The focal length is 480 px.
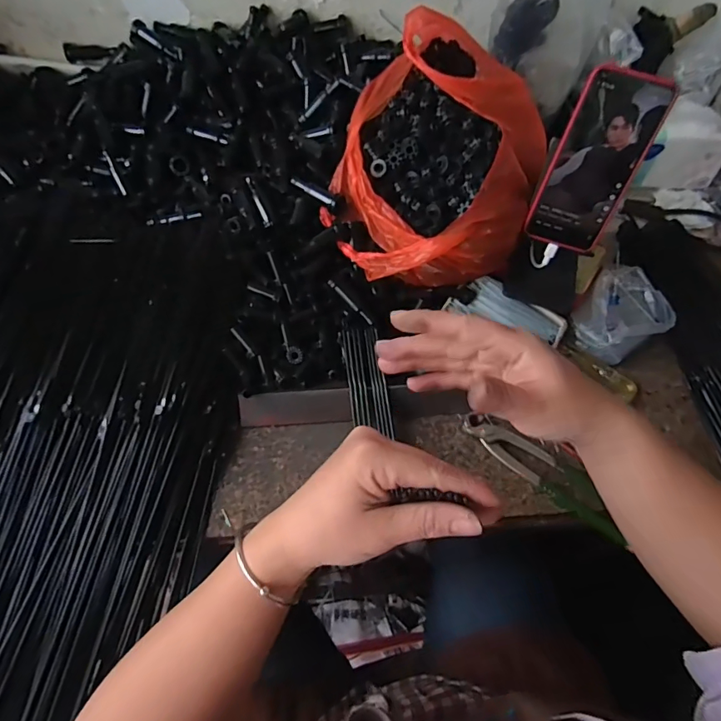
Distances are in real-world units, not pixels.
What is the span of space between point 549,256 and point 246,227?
0.336 m

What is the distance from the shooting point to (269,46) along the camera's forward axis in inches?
24.59

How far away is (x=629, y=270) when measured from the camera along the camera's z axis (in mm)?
579

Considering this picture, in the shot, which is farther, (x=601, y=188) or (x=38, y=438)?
(x=601, y=188)

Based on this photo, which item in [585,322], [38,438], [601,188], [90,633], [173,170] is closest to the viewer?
[90,633]

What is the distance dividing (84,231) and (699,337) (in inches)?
27.55

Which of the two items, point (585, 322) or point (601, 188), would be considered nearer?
point (601, 188)

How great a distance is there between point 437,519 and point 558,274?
0.393 metres

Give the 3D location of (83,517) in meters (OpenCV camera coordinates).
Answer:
(-0.237, 0.134, 0.406)

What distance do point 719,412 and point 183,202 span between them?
666 millimetres

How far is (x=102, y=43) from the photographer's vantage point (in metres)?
0.672

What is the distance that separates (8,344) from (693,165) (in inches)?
33.10

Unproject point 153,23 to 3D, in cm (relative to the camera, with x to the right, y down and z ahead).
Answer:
(-28.7, -46.8, 66.0)

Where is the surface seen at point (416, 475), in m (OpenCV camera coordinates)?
(0.030, 0.061, 0.252)

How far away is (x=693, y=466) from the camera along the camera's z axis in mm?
294

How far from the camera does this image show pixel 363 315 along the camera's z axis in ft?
1.703

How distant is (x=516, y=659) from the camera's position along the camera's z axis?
51.8cm

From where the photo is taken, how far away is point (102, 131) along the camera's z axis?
61.3 cm

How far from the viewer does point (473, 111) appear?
1.701ft

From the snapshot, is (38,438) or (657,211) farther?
(657,211)

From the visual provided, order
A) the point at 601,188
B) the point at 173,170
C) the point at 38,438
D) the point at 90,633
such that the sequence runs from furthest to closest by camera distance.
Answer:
the point at 173,170 > the point at 601,188 > the point at 38,438 > the point at 90,633

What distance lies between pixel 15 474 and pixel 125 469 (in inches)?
3.40

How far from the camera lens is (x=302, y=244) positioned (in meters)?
0.545
